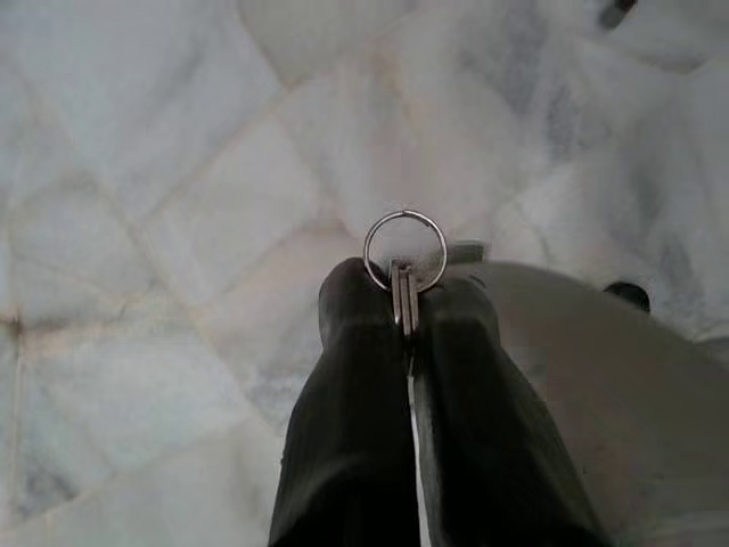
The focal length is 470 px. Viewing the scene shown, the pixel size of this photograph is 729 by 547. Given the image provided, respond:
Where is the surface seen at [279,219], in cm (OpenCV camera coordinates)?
(-11.3, -7.3, 61.9)

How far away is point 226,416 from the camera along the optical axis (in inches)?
26.00

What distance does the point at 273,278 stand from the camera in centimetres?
62.9

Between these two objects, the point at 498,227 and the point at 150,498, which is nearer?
the point at 498,227

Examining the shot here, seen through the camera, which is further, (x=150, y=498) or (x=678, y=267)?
(x=150, y=498)

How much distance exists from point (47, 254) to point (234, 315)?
28.7 centimetres

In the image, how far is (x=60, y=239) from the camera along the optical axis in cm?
64.9

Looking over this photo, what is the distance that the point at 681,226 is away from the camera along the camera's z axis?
58.3 cm

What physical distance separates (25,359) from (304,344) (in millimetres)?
425

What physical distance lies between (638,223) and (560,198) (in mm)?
107

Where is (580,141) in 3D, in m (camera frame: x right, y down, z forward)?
(0.280, -0.170, 0.579)

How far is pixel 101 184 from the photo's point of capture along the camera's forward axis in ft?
2.079

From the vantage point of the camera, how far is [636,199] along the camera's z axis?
1.913 feet

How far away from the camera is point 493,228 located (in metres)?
0.599

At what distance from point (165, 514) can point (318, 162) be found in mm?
575

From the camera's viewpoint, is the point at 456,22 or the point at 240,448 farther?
the point at 240,448

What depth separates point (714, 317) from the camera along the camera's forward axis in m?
0.592

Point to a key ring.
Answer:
(404, 248)
